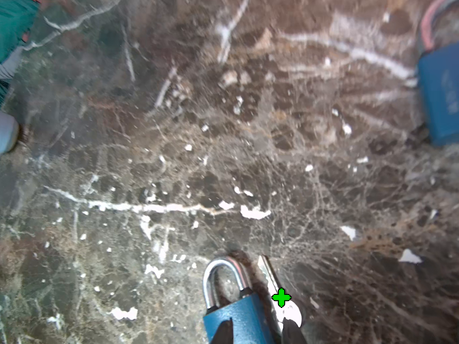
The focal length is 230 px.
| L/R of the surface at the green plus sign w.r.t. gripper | right |
